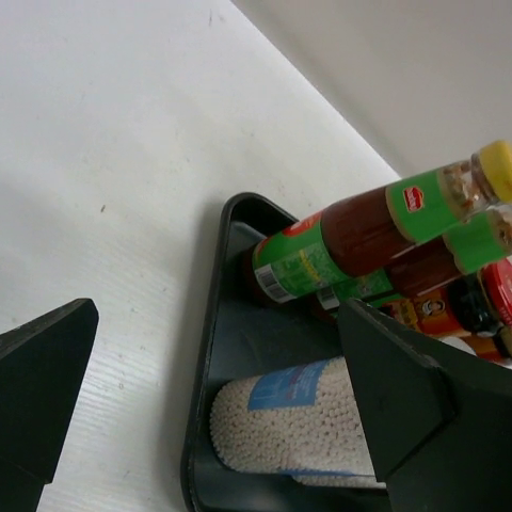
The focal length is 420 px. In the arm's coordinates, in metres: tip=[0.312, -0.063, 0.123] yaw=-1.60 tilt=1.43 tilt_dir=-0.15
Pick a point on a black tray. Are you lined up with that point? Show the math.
Black tray: at (250, 340)
Going straight down, the gripper lands at: (83, 368)
Error right in the image ≈ 0.122 m
Error up in the image ≈ 0.041 m
Image right, in the arm's axes = (cos(yaw), sin(yaw)) = (cos(-1.60), sin(-1.60)) = (-0.029, -1.000)
Image up, in the arm's axes = (-sin(yaw), cos(yaw)) = (1.000, -0.029)
Move = error right × image right + error up × image up = 0.122 × (-0.029, -1.000) + 0.041 × (1.000, -0.029) = (0.037, -0.123) m
Goal = tip + move = (0.312, -0.063) + (0.037, -0.123) = (0.349, -0.186) m
Distance to move = √(0.037² + (-0.123)²) = 0.128 m
Lined up (within 0.02 m)? 0.128 ≥ 0.02, so no
